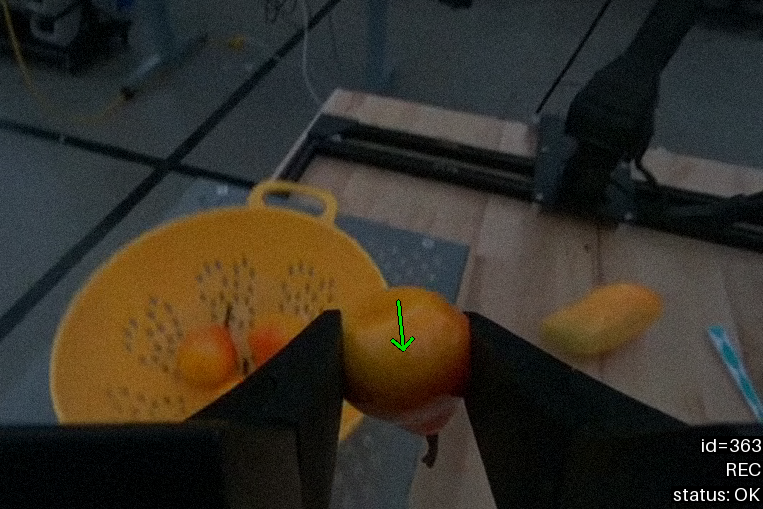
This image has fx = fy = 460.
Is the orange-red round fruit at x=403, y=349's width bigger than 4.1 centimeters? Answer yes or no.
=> no
